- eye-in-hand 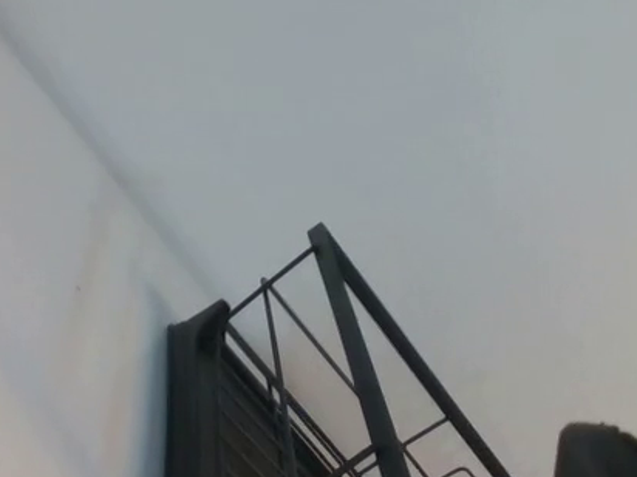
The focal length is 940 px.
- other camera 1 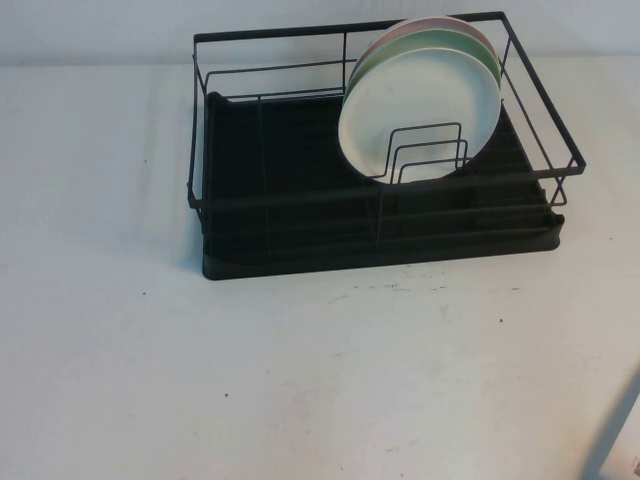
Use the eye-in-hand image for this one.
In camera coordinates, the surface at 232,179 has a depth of 753 mm.
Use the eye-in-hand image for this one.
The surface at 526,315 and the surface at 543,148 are 140 mm apart.
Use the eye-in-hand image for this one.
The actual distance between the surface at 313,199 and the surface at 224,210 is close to 72 mm.
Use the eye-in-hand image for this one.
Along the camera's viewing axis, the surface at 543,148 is 744 mm out.
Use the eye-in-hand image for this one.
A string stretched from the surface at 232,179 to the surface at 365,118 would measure 116 mm.
